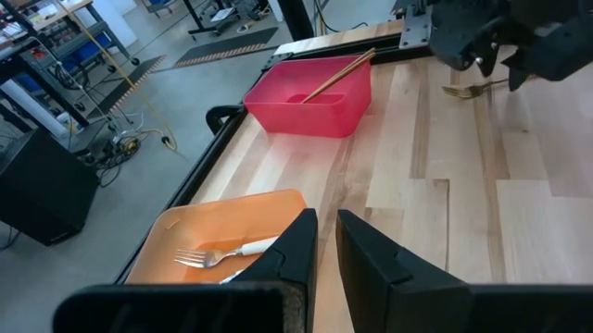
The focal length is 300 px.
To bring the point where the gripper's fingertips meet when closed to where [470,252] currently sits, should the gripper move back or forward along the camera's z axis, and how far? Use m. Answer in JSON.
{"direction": "forward", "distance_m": 0.161}

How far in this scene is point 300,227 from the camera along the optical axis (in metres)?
0.088

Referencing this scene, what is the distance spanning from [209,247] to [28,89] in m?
3.926

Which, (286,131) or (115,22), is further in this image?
(115,22)

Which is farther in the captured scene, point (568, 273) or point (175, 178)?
point (175, 178)

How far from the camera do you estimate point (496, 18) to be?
0.288 meters

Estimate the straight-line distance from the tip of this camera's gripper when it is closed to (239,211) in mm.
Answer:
248

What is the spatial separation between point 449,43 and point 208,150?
0.393 meters

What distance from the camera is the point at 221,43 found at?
12.288 ft

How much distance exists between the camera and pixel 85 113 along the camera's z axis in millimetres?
3207

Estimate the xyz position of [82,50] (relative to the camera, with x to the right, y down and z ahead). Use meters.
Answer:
(-2.645, -1.449, 3.615)

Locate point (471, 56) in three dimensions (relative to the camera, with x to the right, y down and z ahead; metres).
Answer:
(0.180, -0.118, 0.311)

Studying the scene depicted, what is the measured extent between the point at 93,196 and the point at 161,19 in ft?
14.813

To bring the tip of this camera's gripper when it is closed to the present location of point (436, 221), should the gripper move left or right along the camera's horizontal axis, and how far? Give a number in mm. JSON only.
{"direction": "right", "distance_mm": 130}

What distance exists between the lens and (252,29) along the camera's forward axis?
146.55 inches

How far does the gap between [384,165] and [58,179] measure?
2.422 m

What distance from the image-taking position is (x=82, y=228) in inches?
80.48

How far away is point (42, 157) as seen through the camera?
6.541 feet

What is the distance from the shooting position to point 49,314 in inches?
62.80

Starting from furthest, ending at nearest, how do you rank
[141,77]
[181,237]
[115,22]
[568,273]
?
[115,22], [141,77], [181,237], [568,273]

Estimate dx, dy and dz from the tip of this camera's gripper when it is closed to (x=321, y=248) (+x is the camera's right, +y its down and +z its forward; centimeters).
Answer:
(1.5, 6.7, 21.8)

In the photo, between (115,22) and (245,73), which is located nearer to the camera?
(245,73)

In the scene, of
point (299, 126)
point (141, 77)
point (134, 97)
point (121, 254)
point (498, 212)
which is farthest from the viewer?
point (141, 77)

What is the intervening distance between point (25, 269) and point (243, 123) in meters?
2.292

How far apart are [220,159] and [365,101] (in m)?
0.258

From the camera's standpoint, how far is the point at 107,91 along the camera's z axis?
3.869 m

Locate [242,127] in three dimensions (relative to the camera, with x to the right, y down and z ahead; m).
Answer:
(-0.107, -0.079, 0.566)
